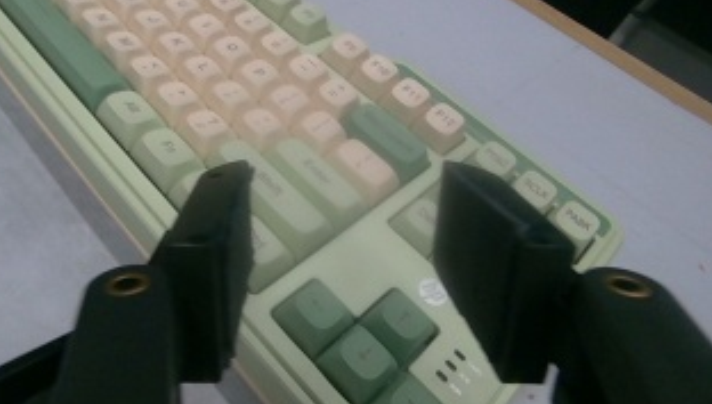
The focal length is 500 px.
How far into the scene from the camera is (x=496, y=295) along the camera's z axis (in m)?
0.084

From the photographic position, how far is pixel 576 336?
74mm

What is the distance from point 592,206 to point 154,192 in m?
0.176

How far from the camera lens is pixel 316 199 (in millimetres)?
175

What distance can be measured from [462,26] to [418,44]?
0.056 m

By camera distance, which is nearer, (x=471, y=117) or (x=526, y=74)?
(x=471, y=117)

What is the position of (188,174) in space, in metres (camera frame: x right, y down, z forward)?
(-0.058, -0.009, 0.166)

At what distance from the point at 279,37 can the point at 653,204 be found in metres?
0.227

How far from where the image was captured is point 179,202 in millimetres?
160

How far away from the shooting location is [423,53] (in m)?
0.325

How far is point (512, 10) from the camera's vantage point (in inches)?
16.35

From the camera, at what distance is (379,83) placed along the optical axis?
0.219 meters

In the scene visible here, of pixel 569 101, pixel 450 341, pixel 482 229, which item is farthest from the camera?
pixel 569 101

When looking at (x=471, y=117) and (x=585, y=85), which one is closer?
(x=471, y=117)

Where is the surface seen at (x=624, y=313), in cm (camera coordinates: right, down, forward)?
(3.4, 1.4, 6.8)

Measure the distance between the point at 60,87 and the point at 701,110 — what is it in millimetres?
472

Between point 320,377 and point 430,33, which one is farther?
point 430,33

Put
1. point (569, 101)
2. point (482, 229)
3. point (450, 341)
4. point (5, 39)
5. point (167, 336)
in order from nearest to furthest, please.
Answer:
point (167, 336)
point (482, 229)
point (450, 341)
point (5, 39)
point (569, 101)

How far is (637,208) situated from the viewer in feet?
0.944

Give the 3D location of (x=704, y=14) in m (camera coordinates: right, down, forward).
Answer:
(0.916, -0.498, 1.393)

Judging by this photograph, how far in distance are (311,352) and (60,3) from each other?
0.184 m

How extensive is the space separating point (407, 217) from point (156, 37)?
132 millimetres

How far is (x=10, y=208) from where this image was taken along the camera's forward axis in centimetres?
16.3
